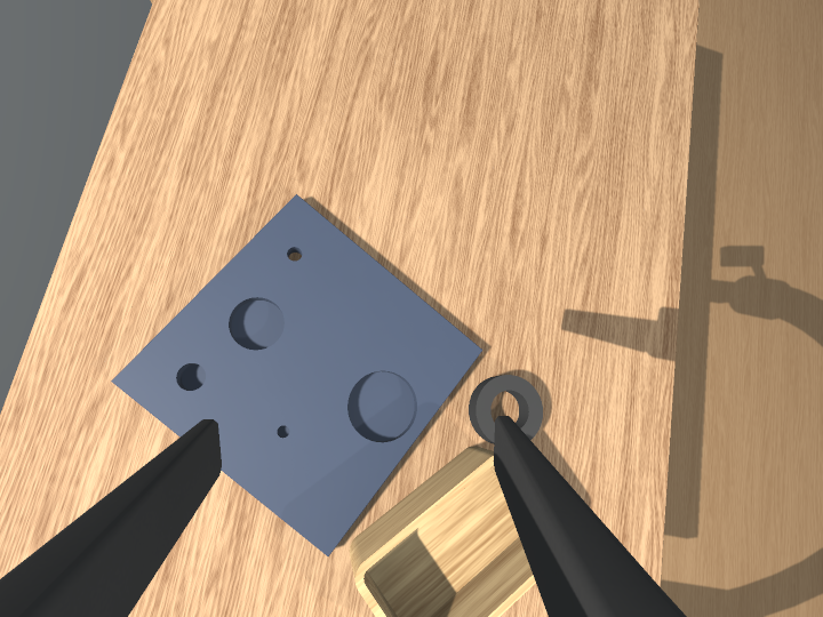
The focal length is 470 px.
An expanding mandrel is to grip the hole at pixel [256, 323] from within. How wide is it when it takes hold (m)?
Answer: About 0.040 metres
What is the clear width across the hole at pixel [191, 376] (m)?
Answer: About 0.020 metres
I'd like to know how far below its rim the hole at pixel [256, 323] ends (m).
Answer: About 0.011 metres
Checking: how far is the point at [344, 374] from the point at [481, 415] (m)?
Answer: About 0.111 metres
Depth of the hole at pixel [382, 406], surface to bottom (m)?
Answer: About 0.011 metres
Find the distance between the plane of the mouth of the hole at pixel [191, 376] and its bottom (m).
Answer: About 0.013 metres
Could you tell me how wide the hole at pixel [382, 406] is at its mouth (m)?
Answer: About 0.053 metres
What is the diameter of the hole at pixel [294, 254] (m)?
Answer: About 0.011 metres
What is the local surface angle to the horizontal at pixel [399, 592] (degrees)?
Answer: About 0°
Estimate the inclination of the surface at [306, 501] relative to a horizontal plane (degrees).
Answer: About 0°
